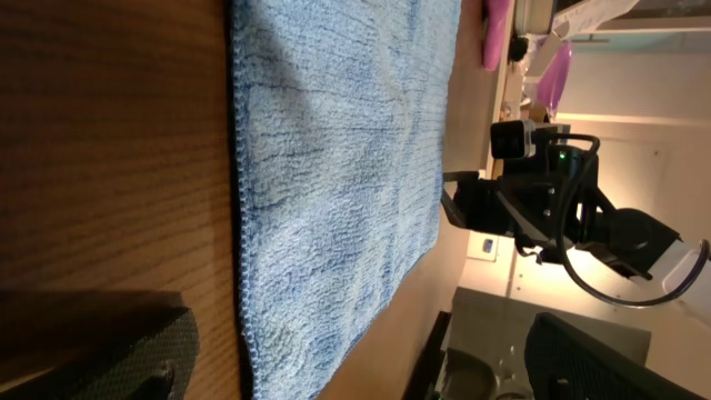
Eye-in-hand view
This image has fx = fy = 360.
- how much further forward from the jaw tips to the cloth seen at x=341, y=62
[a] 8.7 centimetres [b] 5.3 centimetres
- [a] 8.7 centimetres
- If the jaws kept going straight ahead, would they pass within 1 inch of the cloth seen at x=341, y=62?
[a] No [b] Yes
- [a] No
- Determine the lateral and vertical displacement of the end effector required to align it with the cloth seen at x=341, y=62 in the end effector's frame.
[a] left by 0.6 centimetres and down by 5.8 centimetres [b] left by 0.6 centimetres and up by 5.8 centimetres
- [b] left by 0.6 centimetres and up by 5.8 centimetres
